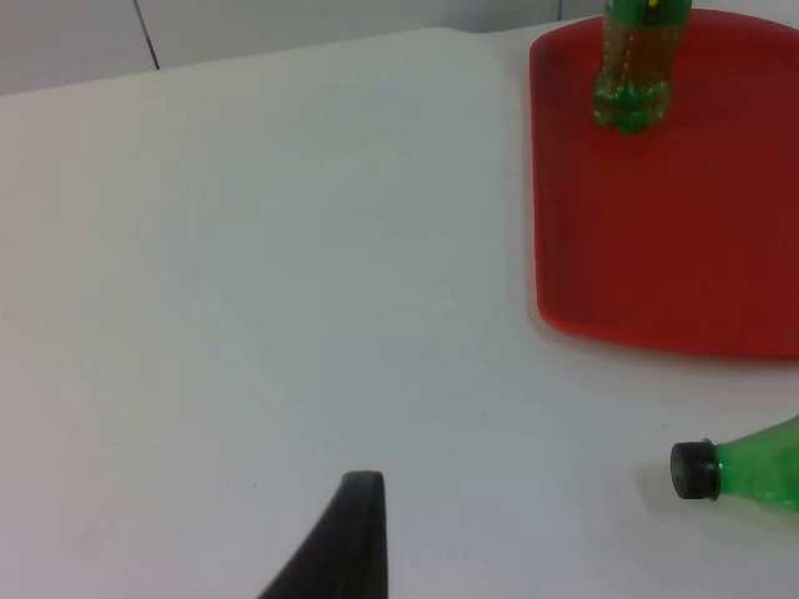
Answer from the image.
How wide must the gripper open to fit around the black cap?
1.0 inches
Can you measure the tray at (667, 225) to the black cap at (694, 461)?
8.4 inches
